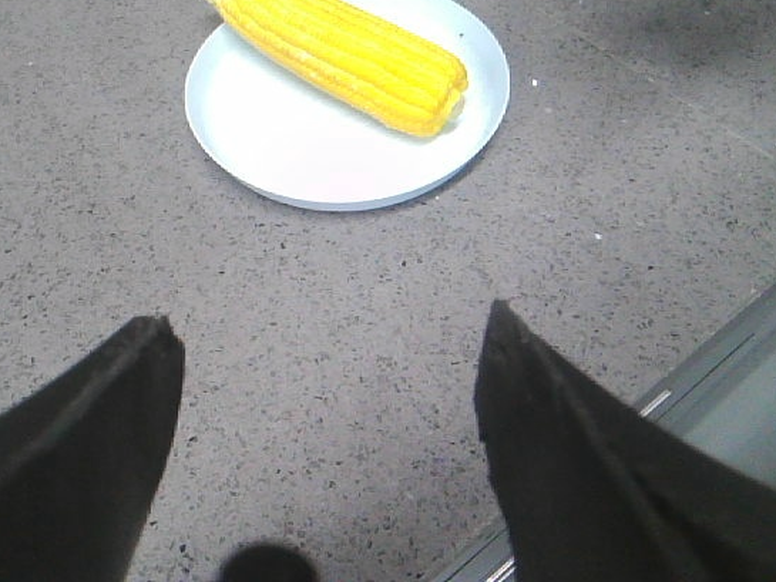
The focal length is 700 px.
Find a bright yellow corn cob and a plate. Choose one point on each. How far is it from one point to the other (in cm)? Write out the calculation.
Bright yellow corn cob: at (380, 69), depth ≈ 36.9 cm
Plate: at (282, 137), depth ≈ 39.5 cm
Gap across the image ≈ 6.3 cm
Depth gap = 39.5 - 36.9 = 2.6 cm
Distance = sqrt(gap across the image^2 + depth gap^2) = sqrt(6.3^2 + 2.6^2) = 6.8 cm
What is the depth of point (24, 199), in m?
0.384
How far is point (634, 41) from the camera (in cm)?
43.0
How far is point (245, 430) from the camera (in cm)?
29.8
